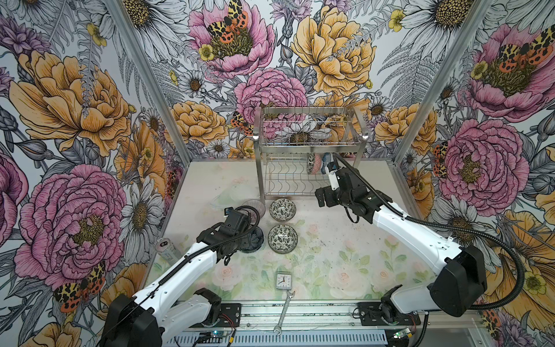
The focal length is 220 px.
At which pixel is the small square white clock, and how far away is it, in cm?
(284, 278), 81.4 cm
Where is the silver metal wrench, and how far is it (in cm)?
(289, 296), 79.0 cm
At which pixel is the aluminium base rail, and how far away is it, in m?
(253, 325), 0.743 m
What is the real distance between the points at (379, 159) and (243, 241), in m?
0.935
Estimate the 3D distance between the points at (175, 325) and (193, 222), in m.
0.512
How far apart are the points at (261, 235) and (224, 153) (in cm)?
56.6
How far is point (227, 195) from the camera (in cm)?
107.6
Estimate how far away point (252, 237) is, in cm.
91.0
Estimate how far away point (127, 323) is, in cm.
43.4
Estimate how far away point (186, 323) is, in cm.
55.5
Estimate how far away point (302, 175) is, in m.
1.118
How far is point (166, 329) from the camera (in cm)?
47.1
